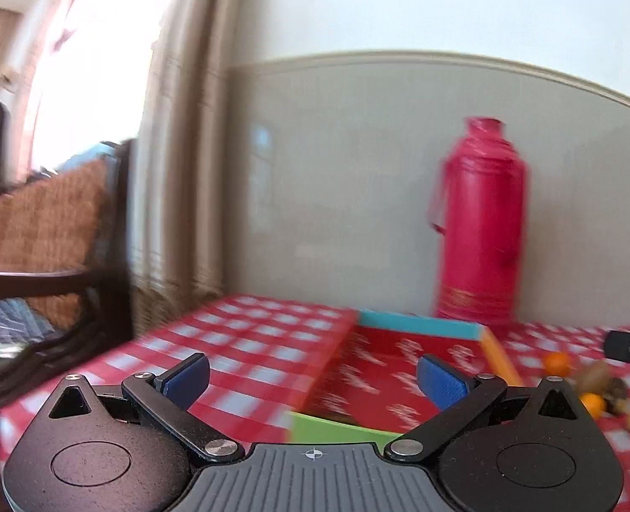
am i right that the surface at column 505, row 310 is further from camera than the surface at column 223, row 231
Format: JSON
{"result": false}

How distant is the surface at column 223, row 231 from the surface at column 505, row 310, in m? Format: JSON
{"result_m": 0.605}

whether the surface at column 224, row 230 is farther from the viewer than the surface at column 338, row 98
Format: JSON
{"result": true}

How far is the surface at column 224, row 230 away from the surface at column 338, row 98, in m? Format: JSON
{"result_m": 0.391}

